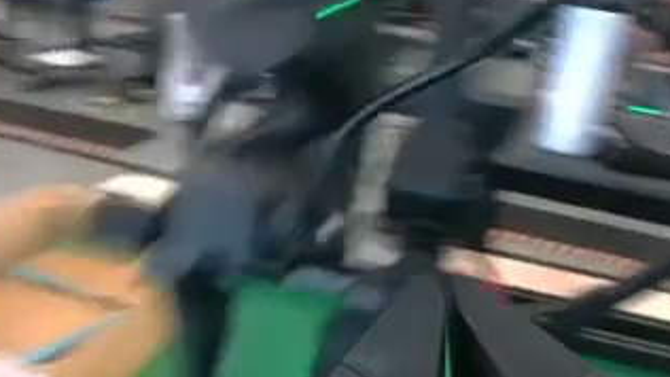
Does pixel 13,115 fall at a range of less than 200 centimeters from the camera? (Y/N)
N
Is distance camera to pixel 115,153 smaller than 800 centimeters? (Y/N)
Y
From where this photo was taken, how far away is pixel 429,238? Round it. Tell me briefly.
Approximately 62 centimeters.
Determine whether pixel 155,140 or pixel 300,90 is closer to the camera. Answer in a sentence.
It's pixel 300,90.
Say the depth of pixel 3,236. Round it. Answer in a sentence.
It's roughly 61 centimeters from the lens.
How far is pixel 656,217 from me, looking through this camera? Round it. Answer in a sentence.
I'd say 90 centimeters.
